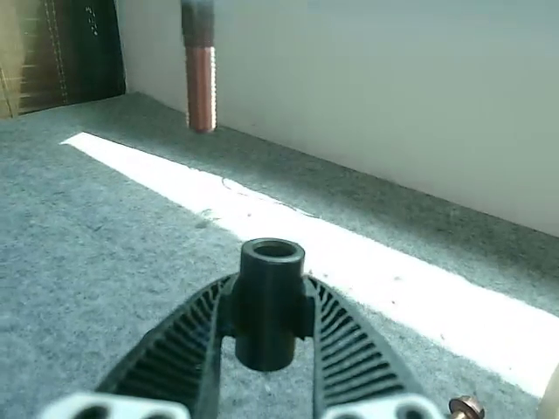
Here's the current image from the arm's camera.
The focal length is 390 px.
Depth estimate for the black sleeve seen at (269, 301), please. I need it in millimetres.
109mm

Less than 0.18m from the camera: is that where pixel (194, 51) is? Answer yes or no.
yes

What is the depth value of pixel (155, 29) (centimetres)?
63.8cm

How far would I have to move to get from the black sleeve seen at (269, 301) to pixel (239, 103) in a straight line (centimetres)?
52.4cm

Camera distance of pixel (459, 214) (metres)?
0.439m

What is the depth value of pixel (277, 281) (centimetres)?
10.7cm

